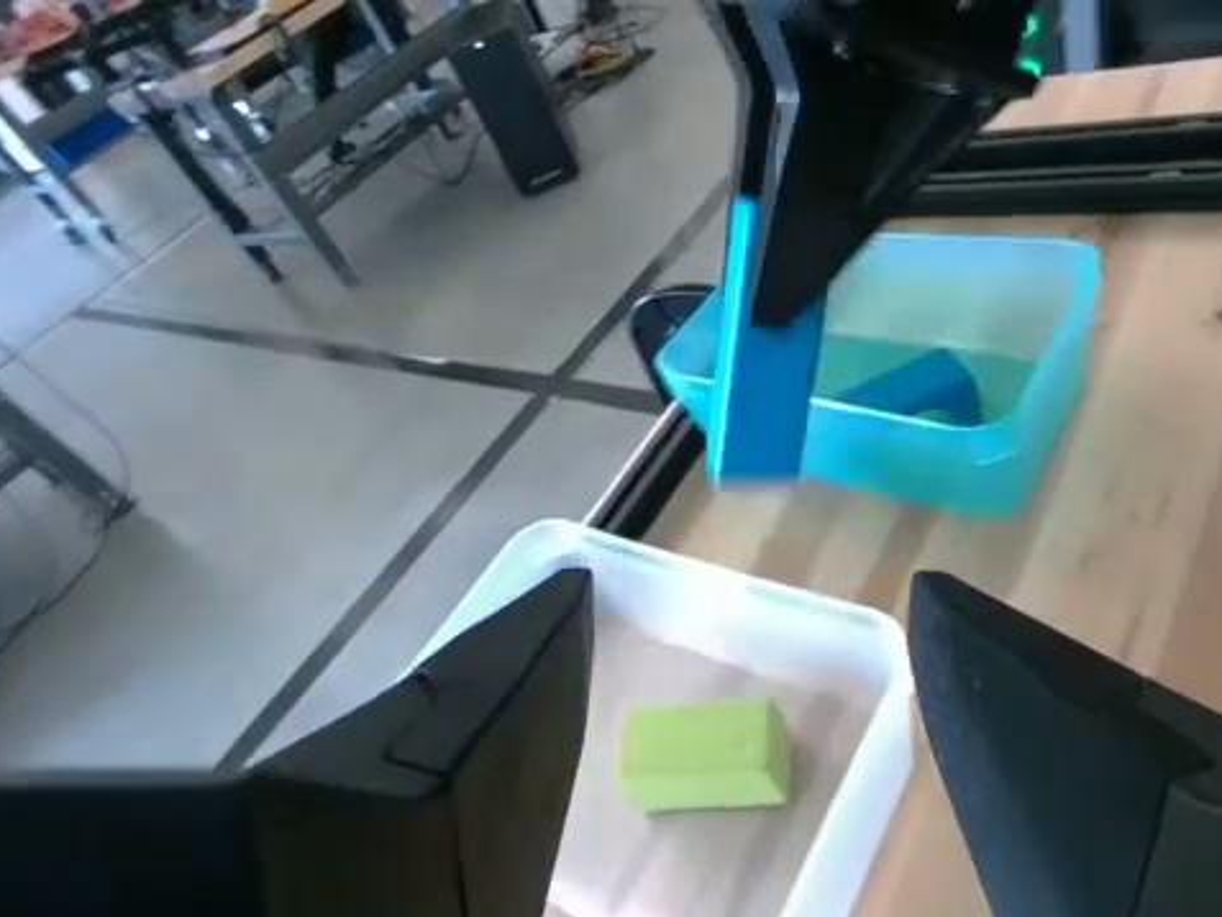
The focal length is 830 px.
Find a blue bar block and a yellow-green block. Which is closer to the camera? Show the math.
Blue bar block: pixel (764, 347), depth ≈ 19.1 cm
Yellow-green block: pixel (705, 754), depth ≈ 30.6 cm
Compare the depths: 19.1 < 30.6
Answer: blue bar block
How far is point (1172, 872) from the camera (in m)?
0.06
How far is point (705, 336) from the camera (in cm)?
45.0
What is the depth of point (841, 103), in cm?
16.5
